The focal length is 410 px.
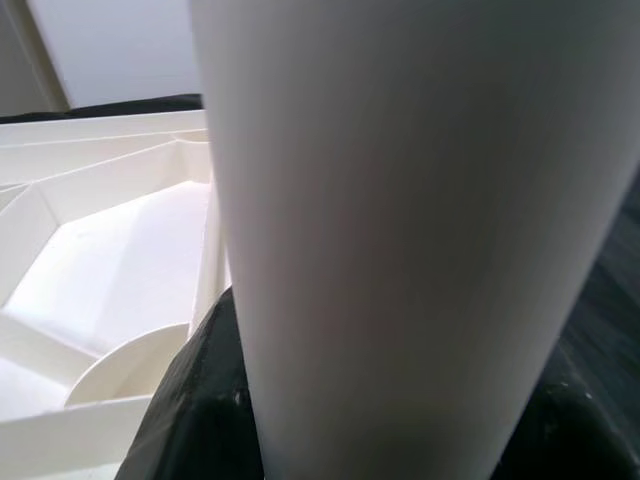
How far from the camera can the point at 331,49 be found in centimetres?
4.4

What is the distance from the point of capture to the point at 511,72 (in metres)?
0.044

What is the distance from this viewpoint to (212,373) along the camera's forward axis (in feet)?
0.198

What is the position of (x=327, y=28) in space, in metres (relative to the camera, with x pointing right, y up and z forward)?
(0.001, 0.022, 0.043)

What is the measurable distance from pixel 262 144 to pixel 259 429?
0.043 meters

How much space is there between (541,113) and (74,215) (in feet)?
1.248

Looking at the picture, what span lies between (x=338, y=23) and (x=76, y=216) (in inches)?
14.52

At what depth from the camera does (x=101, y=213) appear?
0.351 meters

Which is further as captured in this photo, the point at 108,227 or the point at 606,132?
the point at 108,227

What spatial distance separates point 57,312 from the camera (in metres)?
0.257

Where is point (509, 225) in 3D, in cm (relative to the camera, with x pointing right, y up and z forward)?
(2.5, 0.1, 5.2)

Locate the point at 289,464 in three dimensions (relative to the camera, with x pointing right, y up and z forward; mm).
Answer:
(-5, -35, 62)

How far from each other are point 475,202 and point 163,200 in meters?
0.351

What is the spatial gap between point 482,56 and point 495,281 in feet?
0.097

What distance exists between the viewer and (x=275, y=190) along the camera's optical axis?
0.052 m

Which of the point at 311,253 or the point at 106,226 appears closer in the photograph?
the point at 311,253

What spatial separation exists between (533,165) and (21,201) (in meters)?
0.391

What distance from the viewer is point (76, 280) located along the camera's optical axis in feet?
0.943

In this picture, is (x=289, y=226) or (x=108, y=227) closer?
(x=289, y=226)

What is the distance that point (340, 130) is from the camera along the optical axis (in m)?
0.047

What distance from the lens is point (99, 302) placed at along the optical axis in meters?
0.263
